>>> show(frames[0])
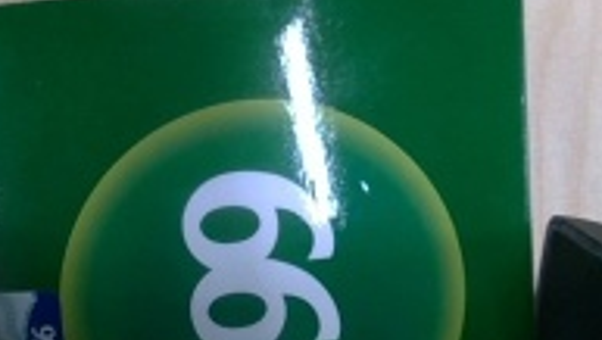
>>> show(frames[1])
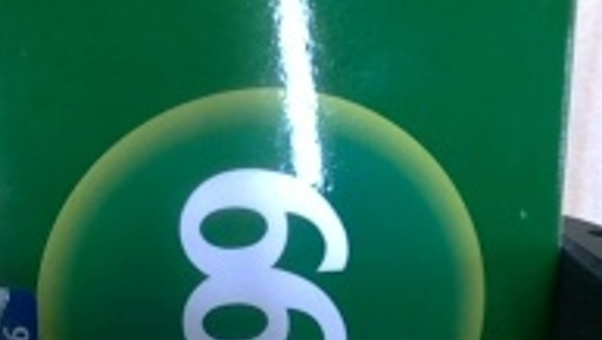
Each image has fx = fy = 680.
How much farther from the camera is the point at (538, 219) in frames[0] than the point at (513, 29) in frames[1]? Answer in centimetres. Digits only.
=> 9
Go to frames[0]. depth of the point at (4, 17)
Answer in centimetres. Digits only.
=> 7
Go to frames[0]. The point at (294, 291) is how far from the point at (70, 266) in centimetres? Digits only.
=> 3
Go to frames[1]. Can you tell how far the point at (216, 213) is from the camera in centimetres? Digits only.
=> 8
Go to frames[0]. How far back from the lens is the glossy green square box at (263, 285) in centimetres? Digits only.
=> 8
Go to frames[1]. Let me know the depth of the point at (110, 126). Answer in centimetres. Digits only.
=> 8
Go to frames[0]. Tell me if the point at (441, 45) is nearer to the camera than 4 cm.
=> No.
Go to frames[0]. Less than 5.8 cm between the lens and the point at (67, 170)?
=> No.
